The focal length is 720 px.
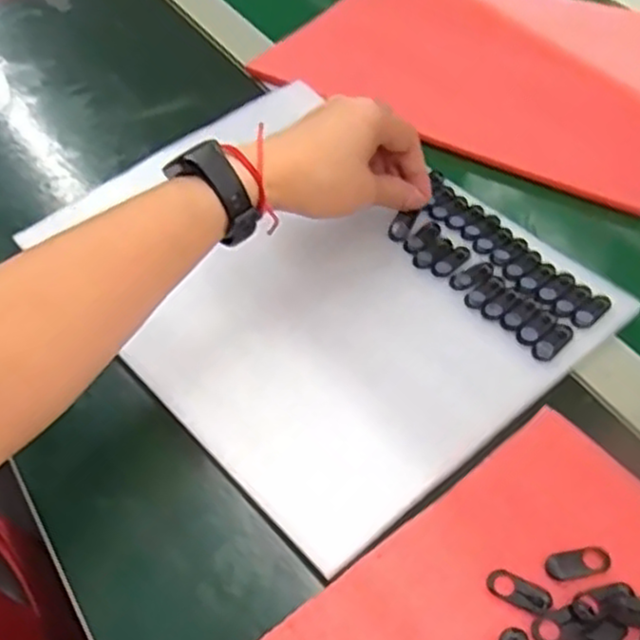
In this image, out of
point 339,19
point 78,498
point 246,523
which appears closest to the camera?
point 246,523

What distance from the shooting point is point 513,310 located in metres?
0.443

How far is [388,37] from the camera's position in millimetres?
687

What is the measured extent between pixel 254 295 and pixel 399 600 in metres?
0.217

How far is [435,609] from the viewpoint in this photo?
1.081 feet

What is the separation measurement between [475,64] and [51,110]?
0.372 m

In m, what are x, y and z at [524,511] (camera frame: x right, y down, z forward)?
(0.107, 0.100, 0.357)

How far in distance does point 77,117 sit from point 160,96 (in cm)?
7.2

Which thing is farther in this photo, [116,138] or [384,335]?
[116,138]

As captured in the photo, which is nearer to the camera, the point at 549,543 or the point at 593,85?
the point at 549,543

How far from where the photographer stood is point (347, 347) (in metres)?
0.443

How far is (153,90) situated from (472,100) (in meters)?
0.280

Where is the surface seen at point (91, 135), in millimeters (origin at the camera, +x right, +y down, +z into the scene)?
(-185, -148, 635)

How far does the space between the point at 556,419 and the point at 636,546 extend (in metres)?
0.083

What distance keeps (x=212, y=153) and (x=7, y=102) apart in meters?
0.351

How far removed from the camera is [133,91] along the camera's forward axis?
671mm

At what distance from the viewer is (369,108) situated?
444 millimetres

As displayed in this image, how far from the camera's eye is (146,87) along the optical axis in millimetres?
672

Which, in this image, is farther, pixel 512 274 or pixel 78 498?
pixel 512 274

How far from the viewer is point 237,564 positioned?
363 millimetres

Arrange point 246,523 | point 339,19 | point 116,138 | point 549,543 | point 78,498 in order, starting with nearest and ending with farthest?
point 549,543 < point 246,523 < point 78,498 < point 116,138 < point 339,19

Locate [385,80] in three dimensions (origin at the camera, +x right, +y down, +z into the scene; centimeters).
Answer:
(6.0, -20.9, 66.6)

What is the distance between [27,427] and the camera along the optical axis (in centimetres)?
36.3
